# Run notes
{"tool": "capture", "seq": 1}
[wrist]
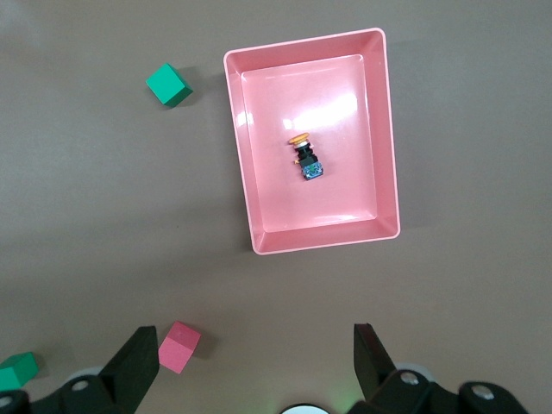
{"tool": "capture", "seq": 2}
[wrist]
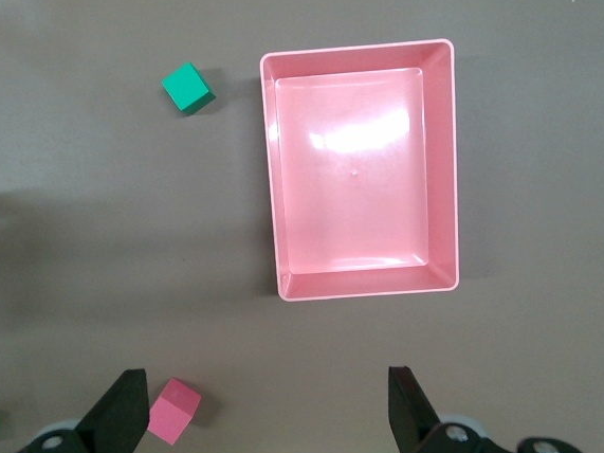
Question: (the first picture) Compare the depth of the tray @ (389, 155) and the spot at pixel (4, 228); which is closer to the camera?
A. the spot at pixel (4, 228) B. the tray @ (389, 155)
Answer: B. the tray @ (389, 155)

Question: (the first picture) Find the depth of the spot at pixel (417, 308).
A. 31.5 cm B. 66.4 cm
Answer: B. 66.4 cm

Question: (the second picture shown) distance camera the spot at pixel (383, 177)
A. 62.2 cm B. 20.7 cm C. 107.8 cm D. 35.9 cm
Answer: A. 62.2 cm

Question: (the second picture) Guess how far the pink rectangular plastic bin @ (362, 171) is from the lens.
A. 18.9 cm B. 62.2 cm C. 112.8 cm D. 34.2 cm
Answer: B. 62.2 cm

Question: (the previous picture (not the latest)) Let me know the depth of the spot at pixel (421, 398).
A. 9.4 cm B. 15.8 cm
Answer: A. 9.4 cm

